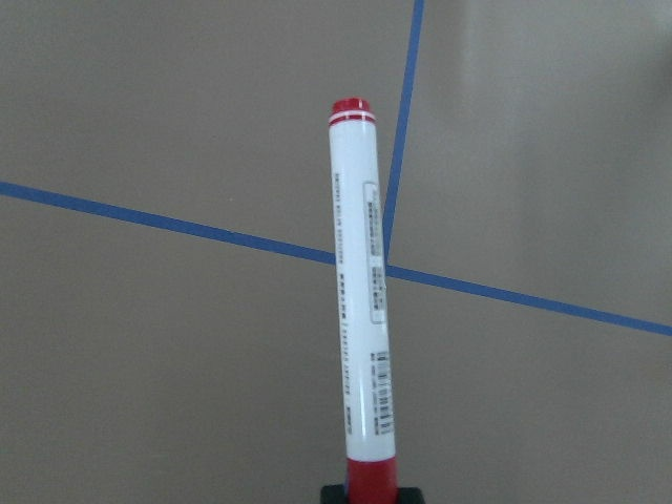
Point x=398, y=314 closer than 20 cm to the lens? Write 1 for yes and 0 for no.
0

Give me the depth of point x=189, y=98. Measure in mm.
Maybe 414 mm.

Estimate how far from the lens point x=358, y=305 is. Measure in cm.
Estimated at 14.9 cm.

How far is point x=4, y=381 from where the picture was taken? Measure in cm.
The camera is 34.8 cm from point x=4, y=381.

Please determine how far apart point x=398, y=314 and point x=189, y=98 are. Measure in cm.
Close to 25.8 cm.

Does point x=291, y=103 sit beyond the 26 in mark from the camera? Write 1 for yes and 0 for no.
0

